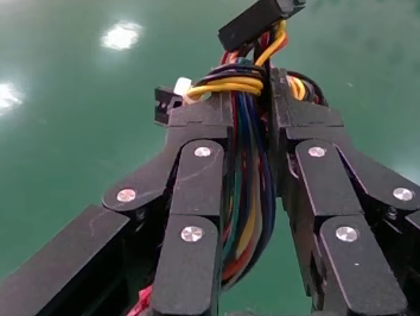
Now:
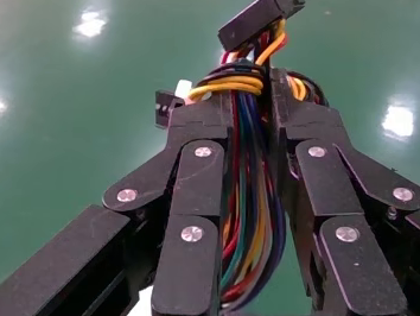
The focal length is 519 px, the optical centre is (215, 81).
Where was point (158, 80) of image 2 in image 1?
hidden
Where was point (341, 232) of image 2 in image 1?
on the gripper
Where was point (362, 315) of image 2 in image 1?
on the gripper
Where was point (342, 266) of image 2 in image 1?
on the gripper
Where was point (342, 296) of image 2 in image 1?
on the gripper
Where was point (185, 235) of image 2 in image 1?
on the gripper
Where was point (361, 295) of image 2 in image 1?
on the gripper
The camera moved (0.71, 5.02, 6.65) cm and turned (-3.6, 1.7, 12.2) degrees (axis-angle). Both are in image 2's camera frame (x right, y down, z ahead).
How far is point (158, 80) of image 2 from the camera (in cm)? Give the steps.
Same point in image 1: hidden, so can't triangulate
Estimated depth ~ 208.9 cm
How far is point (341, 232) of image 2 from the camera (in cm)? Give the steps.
Same point in image 1: it moves with the camera, so can't triangulate
Estimated depth ~ 9.0 cm
